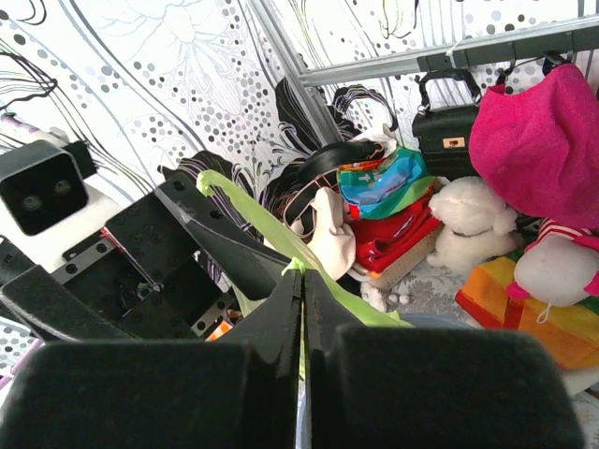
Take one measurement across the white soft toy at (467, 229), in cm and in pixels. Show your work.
True size ≈ 16.8 cm
Edge pixels: (444, 186), (484, 260)
Size in pixels = √((484 - 444)² + (260 - 186)²) = 84 px
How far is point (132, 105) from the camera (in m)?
0.729
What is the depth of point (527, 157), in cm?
46.6
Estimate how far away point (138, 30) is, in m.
0.703
